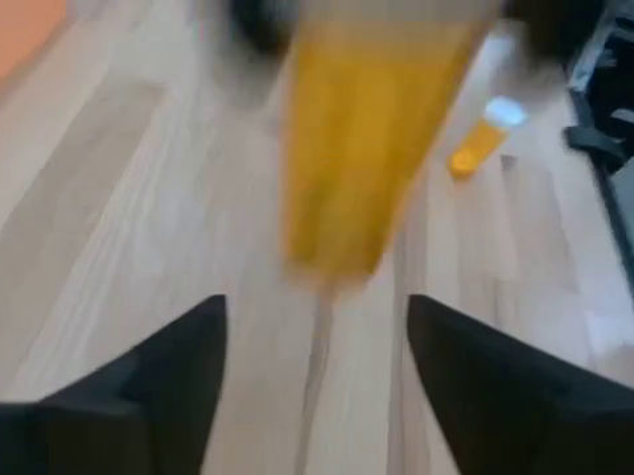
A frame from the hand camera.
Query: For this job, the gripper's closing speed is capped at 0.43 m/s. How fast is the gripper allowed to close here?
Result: It may close at up to 0.43 m/s.
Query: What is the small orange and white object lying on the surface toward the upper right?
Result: Bottle
Query: Guess how far the loose bottle at (476, 137) is from the lens. Round it.
Result: Roughly 33 centimeters
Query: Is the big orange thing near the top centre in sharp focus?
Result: No, it's very blurry
Query: Can you tell how far the spot at pixel (620, 28) is from the camera? Round it.
Result: Roughly 55 centimeters
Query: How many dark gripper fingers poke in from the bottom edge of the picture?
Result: Two
